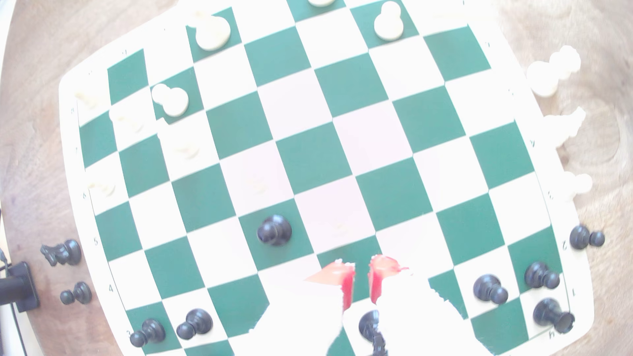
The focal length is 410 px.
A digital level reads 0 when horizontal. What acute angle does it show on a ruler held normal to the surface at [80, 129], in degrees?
89 degrees
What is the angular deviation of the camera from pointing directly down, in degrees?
8 degrees
